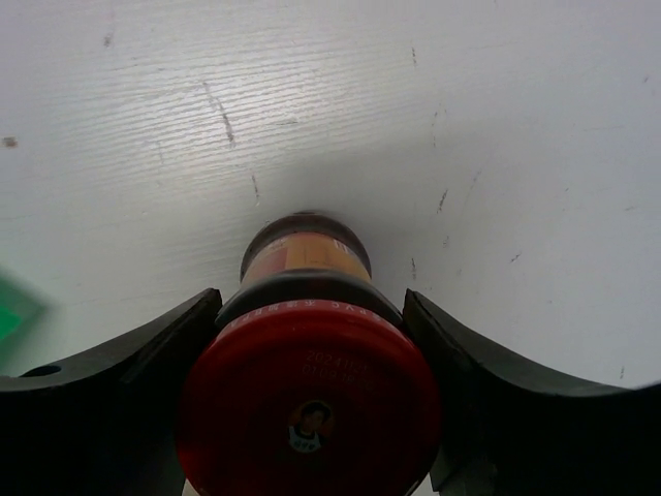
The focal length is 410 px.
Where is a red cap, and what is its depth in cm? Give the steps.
Location: (311, 398)
Opposite edges: (181, 397), (437, 397)
Span in pixels = 437 - 181 = 256 px
Physical span ~ 5.9 cm
Depth = focal length * physical span / span in pixels = 410 * 5.9 / 256 = 9.4 cm
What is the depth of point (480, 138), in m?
0.228
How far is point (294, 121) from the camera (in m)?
0.218
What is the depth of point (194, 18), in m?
0.201
